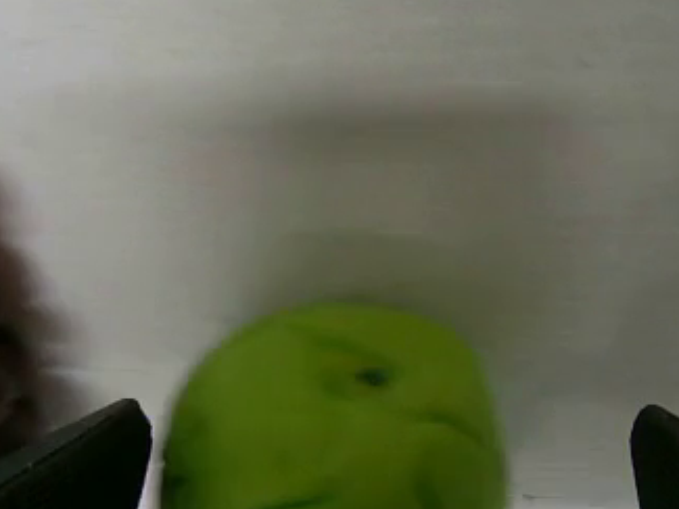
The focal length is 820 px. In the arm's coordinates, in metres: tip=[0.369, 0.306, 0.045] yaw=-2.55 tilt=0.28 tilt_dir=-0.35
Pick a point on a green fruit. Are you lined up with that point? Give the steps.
Green fruit: pixel (335, 466)
Spot straight below the gripper: (388, 418)
Offset right in the picture ≈ -0.004 m
Offset up in the picture ≈ 0.010 m (measured parallel to the ground, though from here the point appears below the landing spot)
Picture right, in the arm's axes = (cos(yaw), sin(yaw)) = (cos(-2.55), sin(-2.55)) = (-0.830, -0.558)
Picture up, in the arm's axes = (-sin(yaw), cos(yaw)) = (0.558, -0.830)
Move = offset right × picture right + offset up × picture up = -0.004 × (-0.830, -0.558) + 0.010 × (0.558, -0.830) = (0.009, -0.006) m
Goal = tip + move = (0.369, 0.306) + (0.009, -0.006) = (0.378, 0.300) m
Distance to move = √(0.009² + (-0.006)²) = 0.011 m
Lined up (within 0.02 m)? 0.011 < 0.02, so yes
